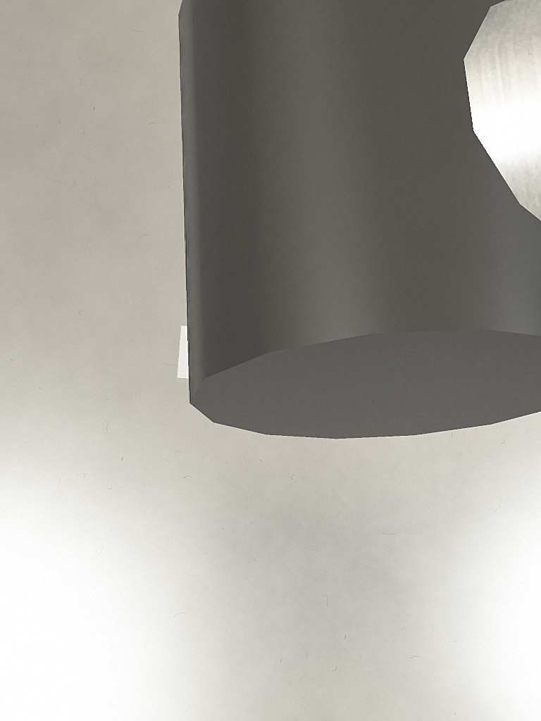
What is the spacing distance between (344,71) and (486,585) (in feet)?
1.95

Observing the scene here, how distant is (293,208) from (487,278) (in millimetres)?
46

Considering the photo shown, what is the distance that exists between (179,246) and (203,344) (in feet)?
1.98

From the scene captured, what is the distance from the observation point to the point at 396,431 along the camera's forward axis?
322mm

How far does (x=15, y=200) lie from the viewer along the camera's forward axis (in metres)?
0.86

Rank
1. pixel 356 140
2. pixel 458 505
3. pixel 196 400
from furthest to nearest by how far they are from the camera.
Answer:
pixel 458 505 > pixel 196 400 > pixel 356 140

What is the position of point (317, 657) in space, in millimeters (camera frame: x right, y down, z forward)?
(33, 211, 763)

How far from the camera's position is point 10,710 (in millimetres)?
753

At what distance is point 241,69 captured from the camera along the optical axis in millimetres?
262

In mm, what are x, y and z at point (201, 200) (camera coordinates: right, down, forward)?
(-17, -40, 268)

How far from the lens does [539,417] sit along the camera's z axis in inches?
32.01

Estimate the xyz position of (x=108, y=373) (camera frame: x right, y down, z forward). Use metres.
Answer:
(-0.124, 0.010, 0.822)

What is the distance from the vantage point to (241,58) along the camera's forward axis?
0.862ft

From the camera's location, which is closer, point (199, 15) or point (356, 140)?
point (356, 140)

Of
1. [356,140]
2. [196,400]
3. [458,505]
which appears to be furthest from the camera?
[458,505]

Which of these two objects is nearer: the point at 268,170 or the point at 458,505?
the point at 268,170

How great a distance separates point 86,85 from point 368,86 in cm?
69.1

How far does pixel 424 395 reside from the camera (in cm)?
28.2

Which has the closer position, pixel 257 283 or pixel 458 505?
pixel 257 283

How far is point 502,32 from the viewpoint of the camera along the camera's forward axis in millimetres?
250

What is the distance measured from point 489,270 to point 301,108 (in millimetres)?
58

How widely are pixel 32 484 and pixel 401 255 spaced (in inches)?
24.08

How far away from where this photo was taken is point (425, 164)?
240 millimetres
